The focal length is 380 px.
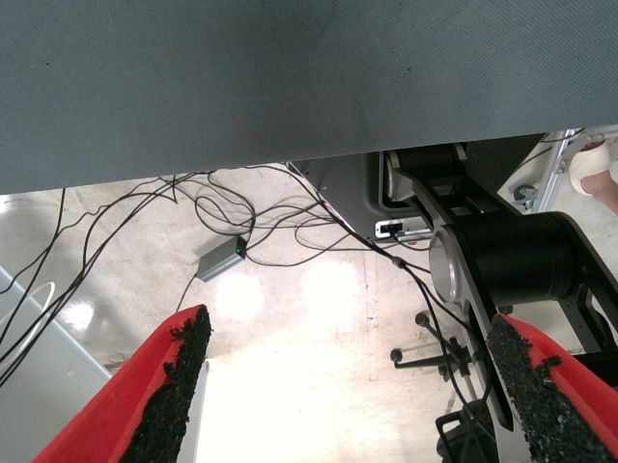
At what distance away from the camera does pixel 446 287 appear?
1.656 ft

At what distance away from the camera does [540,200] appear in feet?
4.07

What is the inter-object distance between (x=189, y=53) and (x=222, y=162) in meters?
0.05

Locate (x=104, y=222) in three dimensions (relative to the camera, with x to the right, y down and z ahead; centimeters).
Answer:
(-68.7, -4.3, 121.5)

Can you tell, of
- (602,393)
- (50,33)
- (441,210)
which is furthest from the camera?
(441,210)

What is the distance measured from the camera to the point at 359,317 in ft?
5.59

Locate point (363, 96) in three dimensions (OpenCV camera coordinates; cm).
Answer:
(2.2, -6.5, 17.5)

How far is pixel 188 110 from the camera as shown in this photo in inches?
6.82

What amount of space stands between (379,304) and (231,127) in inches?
60.80

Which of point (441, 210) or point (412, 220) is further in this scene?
point (412, 220)

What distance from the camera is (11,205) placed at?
3.739ft

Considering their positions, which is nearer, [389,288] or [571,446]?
[571,446]

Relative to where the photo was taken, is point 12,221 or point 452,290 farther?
point 12,221

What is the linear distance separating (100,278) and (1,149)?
1431 mm

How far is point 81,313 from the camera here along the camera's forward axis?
1551 millimetres

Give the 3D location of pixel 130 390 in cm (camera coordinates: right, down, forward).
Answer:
(-3.2, 2.7, 6.5)

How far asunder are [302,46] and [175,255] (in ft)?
4.34

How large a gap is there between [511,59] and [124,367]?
19.1cm

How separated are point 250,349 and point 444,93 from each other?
1.80m

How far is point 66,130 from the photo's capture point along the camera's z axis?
6.91 inches

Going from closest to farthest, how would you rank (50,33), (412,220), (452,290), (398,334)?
(50,33)
(452,290)
(412,220)
(398,334)

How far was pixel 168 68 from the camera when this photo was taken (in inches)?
6.31

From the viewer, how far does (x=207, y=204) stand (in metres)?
1.23
